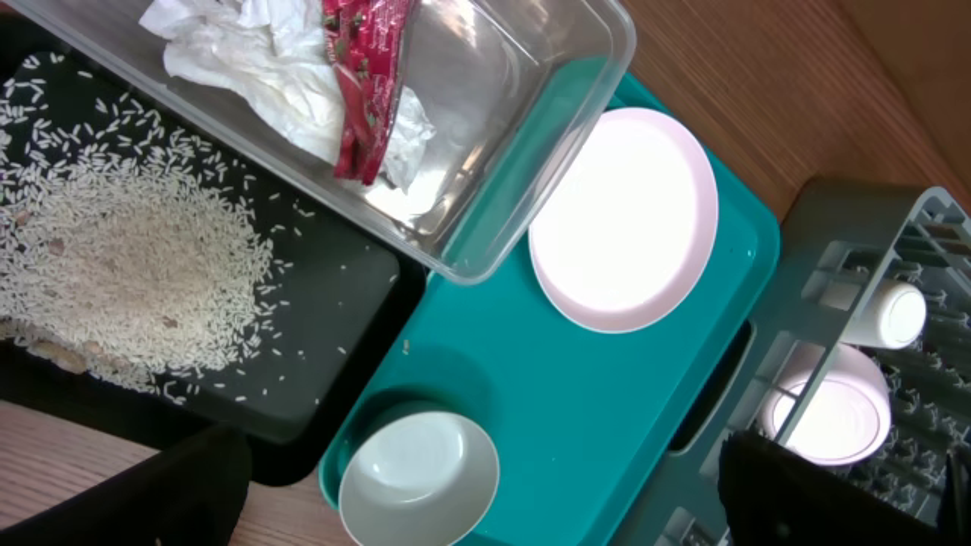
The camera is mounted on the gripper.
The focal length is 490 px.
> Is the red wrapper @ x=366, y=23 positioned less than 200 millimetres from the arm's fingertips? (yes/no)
no
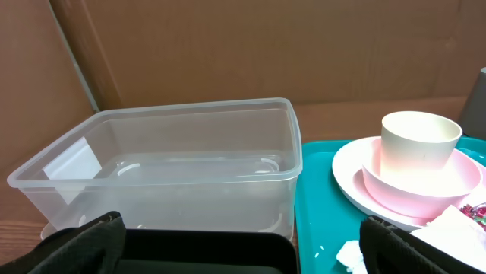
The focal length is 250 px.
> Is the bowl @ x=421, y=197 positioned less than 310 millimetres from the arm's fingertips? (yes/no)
yes
